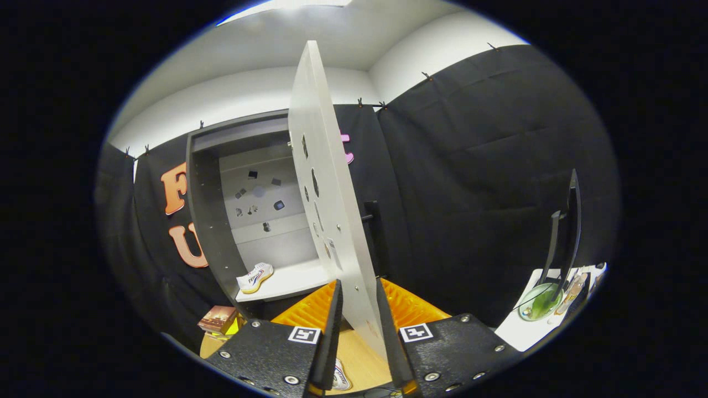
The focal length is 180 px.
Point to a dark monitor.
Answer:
[567, 232]

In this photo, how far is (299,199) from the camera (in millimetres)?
733

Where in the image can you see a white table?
(517,331)

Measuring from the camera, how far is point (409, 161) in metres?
1.109

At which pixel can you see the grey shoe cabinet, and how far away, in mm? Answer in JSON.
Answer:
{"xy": [204, 221], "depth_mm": 387}

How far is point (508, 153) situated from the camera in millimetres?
580

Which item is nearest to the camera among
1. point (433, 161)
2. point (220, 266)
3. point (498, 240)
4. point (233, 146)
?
point (220, 266)

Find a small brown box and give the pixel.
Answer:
[218, 319]

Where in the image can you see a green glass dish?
(540,301)

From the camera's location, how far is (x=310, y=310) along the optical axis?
0.299 feet

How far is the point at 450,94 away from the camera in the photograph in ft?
2.322

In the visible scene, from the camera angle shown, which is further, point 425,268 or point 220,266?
point 425,268

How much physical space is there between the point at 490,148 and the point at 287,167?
944 mm

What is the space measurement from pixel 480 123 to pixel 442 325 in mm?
963

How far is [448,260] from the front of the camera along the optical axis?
100.8cm

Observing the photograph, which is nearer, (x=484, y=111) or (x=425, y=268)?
(x=484, y=111)

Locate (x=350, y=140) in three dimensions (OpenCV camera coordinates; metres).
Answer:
(-0.059, -0.487, 1.093)

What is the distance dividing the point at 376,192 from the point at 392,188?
0.394 ft

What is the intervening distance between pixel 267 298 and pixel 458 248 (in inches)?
41.70

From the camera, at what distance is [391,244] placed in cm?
117.8

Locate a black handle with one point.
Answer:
(371, 218)

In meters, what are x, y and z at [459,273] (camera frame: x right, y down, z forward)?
(0.628, 0.483, 0.939)

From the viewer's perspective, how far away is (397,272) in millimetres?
1185
